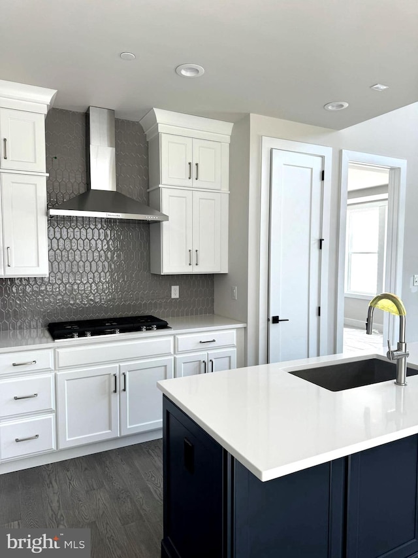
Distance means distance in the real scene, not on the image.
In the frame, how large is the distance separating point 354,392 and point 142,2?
2051mm

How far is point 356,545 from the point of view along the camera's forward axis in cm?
155

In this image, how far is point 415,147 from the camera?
436 cm

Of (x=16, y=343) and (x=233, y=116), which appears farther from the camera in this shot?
(x=233, y=116)

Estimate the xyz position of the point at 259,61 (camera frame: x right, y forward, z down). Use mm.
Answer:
(316, 2457, -1352)

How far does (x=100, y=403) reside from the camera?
2936mm

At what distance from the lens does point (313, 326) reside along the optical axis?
3795 millimetres

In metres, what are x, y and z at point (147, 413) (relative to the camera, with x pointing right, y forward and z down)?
(-0.48, 3.11, 1.06)

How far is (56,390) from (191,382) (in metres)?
1.37

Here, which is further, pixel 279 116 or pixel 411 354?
pixel 279 116

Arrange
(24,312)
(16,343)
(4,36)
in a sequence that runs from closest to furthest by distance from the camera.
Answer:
(4,36) < (16,343) < (24,312)

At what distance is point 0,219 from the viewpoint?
2801 millimetres

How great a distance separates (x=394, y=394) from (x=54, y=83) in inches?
113

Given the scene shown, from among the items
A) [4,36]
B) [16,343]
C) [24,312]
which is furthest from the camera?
[24,312]

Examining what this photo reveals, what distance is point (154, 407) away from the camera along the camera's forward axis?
123 inches

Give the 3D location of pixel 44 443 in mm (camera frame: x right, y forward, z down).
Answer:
(-1149, 2758, 1152)

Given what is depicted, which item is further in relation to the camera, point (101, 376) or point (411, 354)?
point (101, 376)

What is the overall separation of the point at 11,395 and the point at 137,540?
1248 mm

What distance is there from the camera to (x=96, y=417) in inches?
115

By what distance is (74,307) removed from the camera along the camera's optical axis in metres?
3.37

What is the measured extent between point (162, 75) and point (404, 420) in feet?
8.05

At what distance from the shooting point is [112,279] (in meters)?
3.51

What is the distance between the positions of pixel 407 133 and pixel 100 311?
12.2ft
